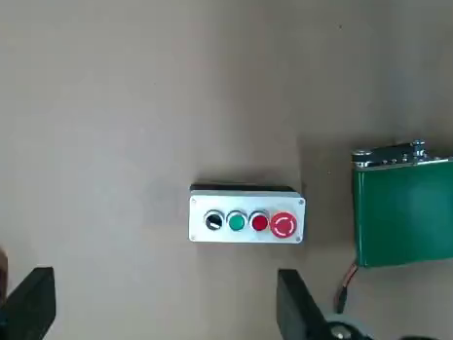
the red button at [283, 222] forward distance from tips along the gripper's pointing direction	38 cm.
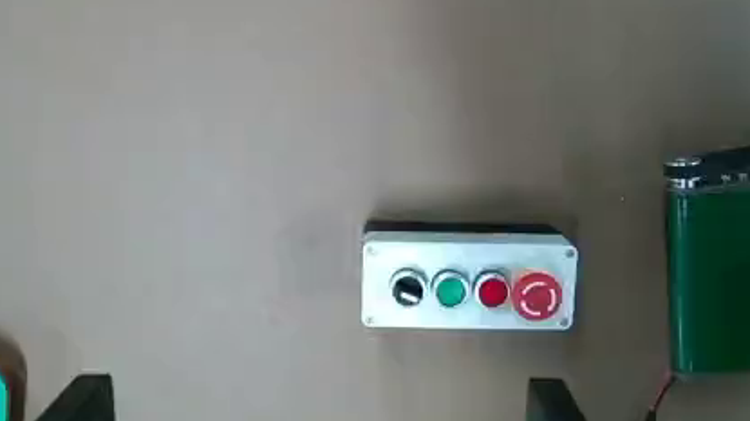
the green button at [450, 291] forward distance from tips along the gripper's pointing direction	38 cm.
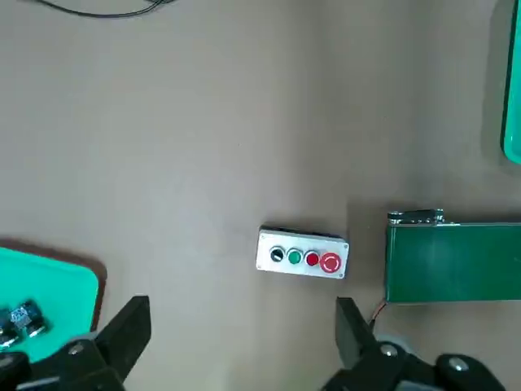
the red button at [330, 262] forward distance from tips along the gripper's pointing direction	41 cm.
